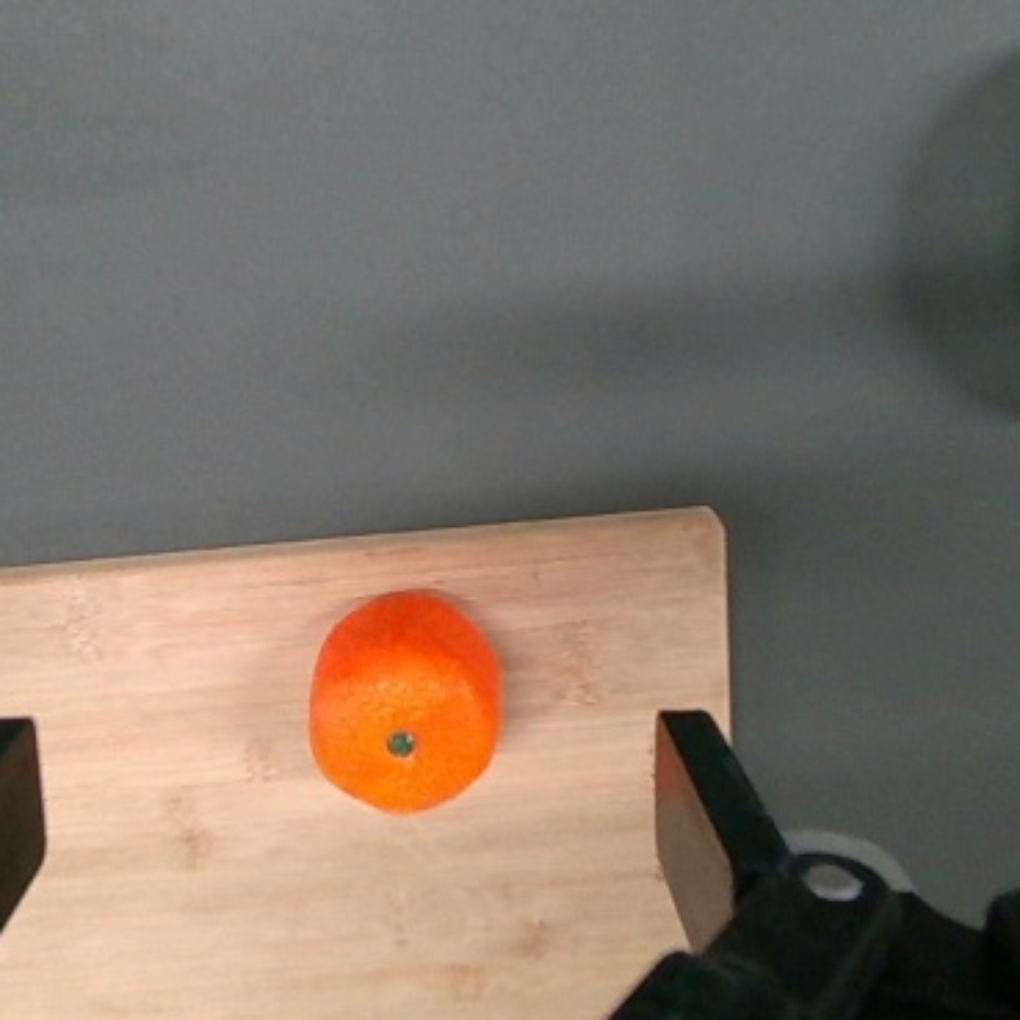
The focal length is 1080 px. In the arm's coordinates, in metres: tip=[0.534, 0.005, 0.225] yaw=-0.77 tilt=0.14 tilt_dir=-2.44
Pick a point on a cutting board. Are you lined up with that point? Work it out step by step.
Cutting board: pixel (189, 811)
Spot straight below the gripper: (400, 408)
Offset right in the image ≈ -0.087 m
Offset up in the image ≈ -0.161 m
Image right, in the arm's axes = (cos(yaw), sin(yaw)) = (cos(-0.77), sin(-0.77)) = (0.718, -0.696)
Image up, in the arm's axes = (-sin(yaw), cos(yaw)) = (0.696, 0.718)
Move = offset right × image right + offset up × image up = -0.087 × (0.718, -0.696) + (-0.161) × (0.696, 0.718) = (-0.175, -0.055) m
Goal = tip + move = (0.534, 0.005) + (-0.175, -0.055) = (0.359, -0.050) m
Distance to move = √((-0.175)² + (-0.055)²) = 0.183 m
Lined up (within 0.02 m)? 0.183 ≥ 0.02, so no
